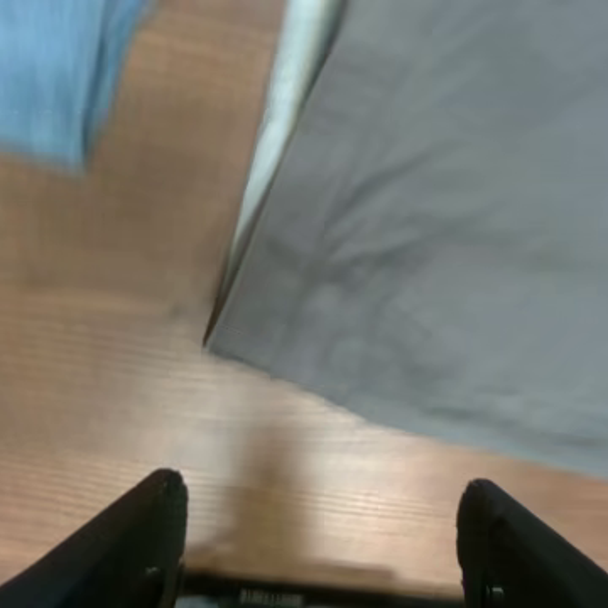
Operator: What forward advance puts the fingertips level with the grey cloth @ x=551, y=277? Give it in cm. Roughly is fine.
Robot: Still 28 cm.
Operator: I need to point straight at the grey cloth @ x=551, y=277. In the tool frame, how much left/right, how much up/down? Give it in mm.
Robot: It's 156 mm right and 78 mm down.
